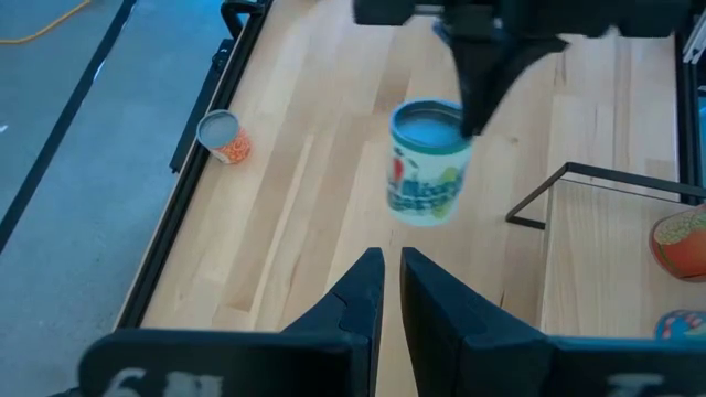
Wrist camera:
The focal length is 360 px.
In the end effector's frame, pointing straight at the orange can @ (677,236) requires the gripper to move down.
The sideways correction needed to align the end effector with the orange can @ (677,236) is 28.2 cm to the right.
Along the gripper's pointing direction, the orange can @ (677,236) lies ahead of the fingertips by 19.6 cm.
